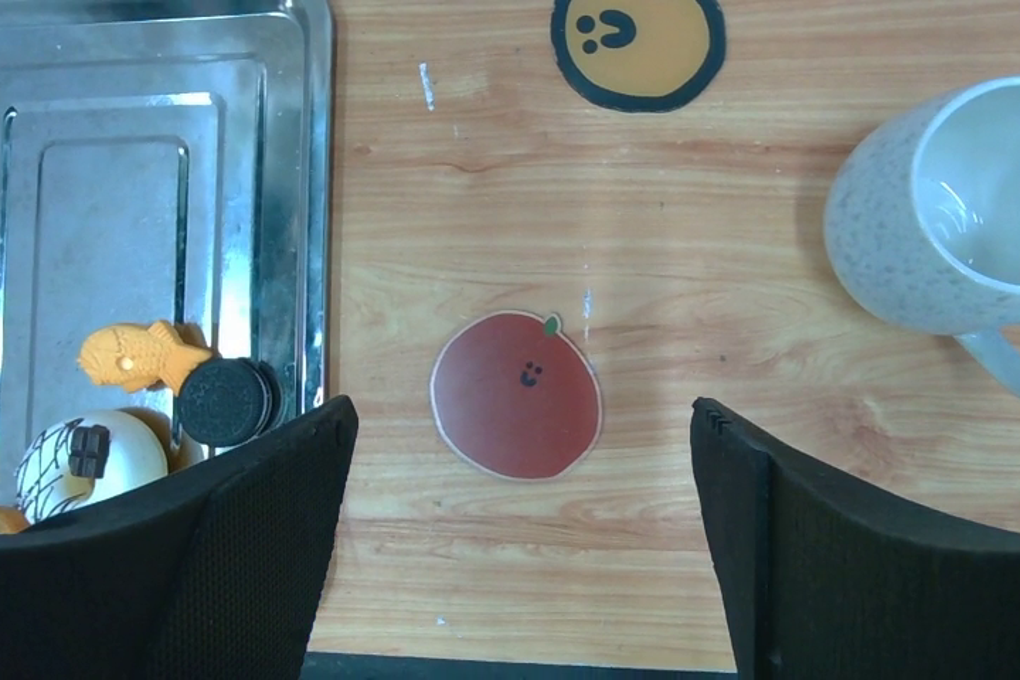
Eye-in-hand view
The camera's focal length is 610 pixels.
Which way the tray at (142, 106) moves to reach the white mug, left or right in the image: right.
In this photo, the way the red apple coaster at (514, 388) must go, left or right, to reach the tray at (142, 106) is left.
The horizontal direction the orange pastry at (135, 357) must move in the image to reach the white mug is right.
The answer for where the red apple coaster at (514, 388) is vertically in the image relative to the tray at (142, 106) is down.
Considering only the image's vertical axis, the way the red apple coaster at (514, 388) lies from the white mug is down.
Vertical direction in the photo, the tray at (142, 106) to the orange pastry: down.
